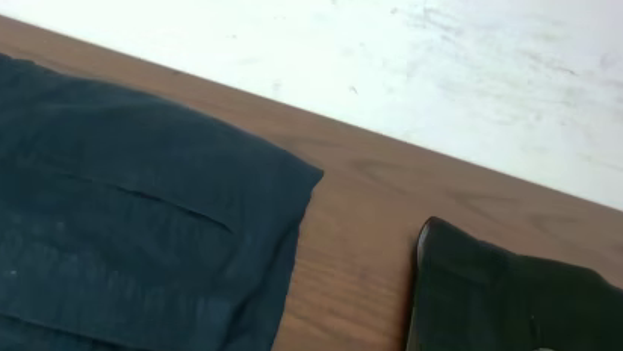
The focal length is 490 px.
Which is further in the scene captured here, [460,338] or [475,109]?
[475,109]

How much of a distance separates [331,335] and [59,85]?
0.270 m

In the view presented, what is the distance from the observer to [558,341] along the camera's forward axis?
1.155ft

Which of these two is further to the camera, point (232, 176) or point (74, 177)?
point (232, 176)

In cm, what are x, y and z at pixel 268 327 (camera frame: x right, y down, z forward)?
(-2.7, 9.4, 29.7)

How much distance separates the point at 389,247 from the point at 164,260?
0.208 metres

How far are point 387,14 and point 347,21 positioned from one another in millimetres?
44

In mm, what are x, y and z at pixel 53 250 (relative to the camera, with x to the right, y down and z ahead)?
(-137, 40, 251)

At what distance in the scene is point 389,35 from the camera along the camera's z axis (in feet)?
1.813

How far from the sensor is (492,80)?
1.862 feet

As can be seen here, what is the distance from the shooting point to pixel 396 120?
600 mm

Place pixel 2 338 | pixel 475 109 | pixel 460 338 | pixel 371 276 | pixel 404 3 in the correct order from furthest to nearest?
pixel 475 109 > pixel 404 3 > pixel 371 276 > pixel 460 338 > pixel 2 338

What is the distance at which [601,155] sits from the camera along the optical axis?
0.600 meters

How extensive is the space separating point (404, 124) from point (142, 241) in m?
0.399

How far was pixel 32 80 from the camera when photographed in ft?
1.176

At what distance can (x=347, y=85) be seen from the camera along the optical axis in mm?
584

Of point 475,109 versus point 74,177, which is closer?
point 74,177

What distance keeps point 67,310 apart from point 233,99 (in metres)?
0.374

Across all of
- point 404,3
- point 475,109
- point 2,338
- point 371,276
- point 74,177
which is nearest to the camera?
point 2,338

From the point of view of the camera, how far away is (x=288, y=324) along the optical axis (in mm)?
311

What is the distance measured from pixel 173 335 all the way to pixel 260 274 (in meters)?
0.076

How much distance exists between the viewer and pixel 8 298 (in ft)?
0.747

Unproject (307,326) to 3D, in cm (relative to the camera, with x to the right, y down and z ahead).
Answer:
(-0.3, 9.8, 31.5)
